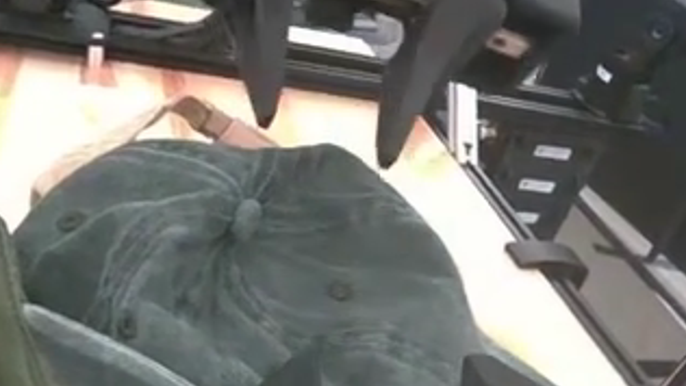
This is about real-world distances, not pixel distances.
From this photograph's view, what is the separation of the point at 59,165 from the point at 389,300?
265mm

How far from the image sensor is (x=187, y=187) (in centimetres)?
25.0

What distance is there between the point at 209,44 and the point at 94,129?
177mm

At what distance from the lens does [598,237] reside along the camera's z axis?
2708 millimetres

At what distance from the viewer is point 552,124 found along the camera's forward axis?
77.9cm

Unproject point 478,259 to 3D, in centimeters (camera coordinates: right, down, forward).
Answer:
(9.6, 4.8, 50.0)

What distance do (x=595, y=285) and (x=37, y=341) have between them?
7.809ft

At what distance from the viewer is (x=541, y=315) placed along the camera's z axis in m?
0.46

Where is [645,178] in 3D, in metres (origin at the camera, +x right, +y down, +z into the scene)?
(1.152, -0.050, 2.703)

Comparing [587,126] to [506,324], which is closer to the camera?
[506,324]

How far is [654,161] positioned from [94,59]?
8.114 feet

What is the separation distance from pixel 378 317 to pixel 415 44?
0.356 feet

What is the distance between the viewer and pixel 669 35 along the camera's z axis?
749 millimetres

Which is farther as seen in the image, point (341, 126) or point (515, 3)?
point (341, 126)

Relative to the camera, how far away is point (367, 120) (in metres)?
0.67

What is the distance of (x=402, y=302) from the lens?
0.28 metres

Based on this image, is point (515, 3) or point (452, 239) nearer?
point (515, 3)

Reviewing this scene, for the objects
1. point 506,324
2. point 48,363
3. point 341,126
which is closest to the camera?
point 48,363

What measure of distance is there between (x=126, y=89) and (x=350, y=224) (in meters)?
0.34

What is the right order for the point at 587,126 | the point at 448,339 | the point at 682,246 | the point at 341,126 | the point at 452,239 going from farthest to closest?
the point at 682,246 > the point at 587,126 > the point at 341,126 > the point at 452,239 > the point at 448,339

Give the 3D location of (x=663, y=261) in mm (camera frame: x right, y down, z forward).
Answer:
(1170, 252, 2565)

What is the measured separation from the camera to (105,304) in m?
0.22

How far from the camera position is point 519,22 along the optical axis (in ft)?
1.00
